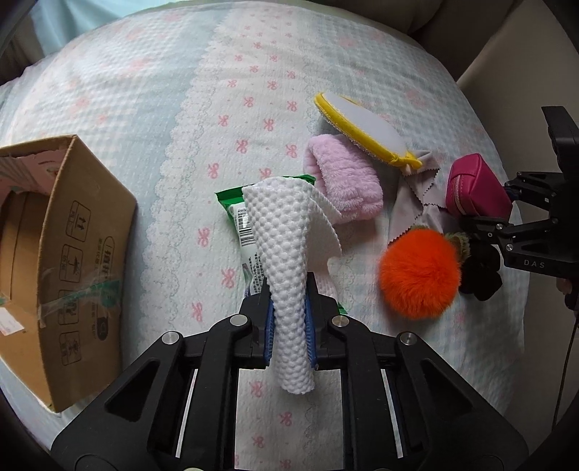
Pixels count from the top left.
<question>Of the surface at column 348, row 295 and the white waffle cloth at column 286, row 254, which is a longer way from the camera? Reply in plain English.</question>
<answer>Of the surface at column 348, row 295 and the white waffle cloth at column 286, row 254, the more remote from the camera is the surface at column 348, row 295.</answer>
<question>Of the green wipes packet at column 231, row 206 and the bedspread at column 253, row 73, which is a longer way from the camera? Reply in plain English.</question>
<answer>Of the green wipes packet at column 231, row 206 and the bedspread at column 253, row 73, the more remote from the camera is the bedspread.</answer>
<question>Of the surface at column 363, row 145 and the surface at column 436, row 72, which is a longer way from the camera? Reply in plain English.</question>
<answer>Of the surface at column 363, row 145 and the surface at column 436, row 72, the more remote from the camera is the surface at column 436, row 72.</answer>
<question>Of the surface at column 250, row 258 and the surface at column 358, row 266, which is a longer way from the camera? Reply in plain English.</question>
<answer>Of the surface at column 250, row 258 and the surface at column 358, row 266, the more remote from the camera is the surface at column 358, row 266.</answer>
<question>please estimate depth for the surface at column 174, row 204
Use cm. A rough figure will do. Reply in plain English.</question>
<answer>The z-distance from the camera to the surface at column 174, row 204 is 18cm.</answer>
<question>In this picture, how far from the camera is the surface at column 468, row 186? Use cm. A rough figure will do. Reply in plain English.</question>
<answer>The surface at column 468, row 186 has a depth from the camera of 15cm.</answer>
